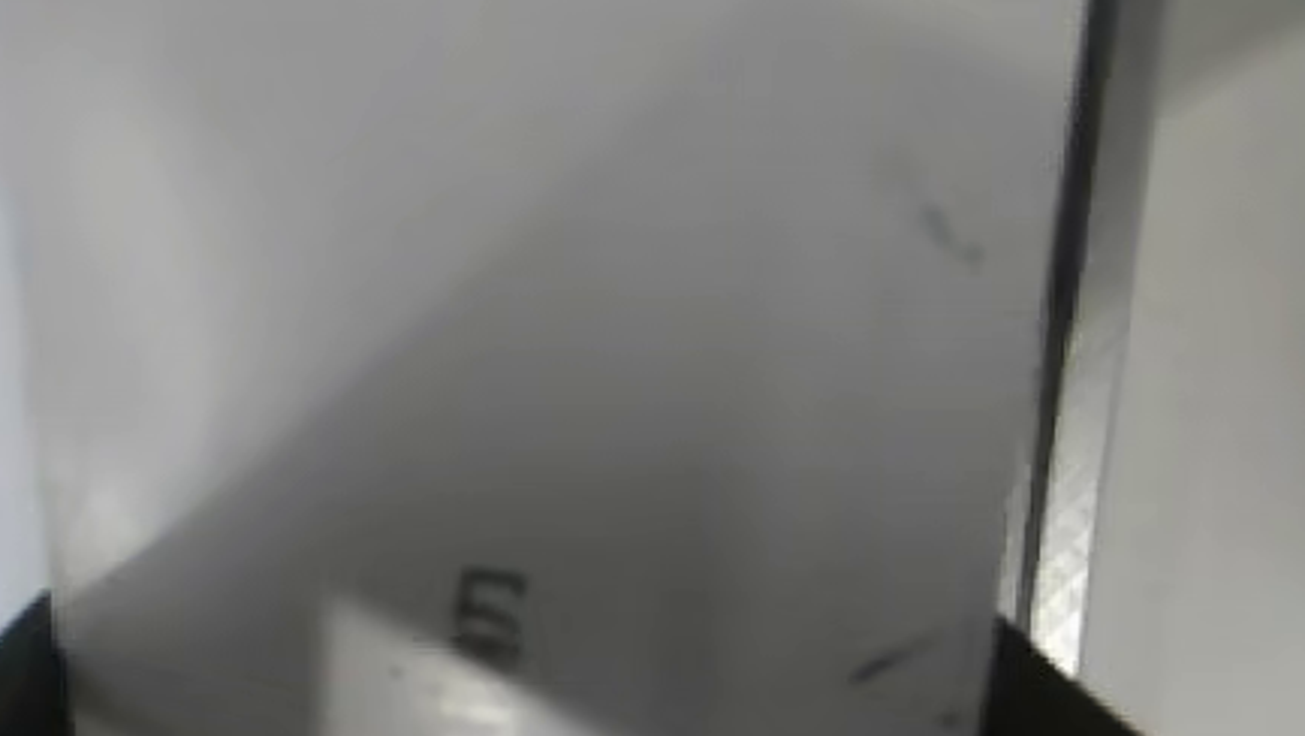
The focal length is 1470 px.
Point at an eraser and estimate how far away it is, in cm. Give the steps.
Pixel: (540, 297)
Endpoints: (43, 416), (1029, 416)
Size in the image = 1029 - 43 = 986 px
Physical size: about 5.9 cm
Distance = focal length * physical size / size in the image = 1470 * 5.9 / 986 = 8.8 cm
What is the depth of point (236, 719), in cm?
9.7
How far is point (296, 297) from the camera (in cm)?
8.5
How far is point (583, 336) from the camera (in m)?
0.084
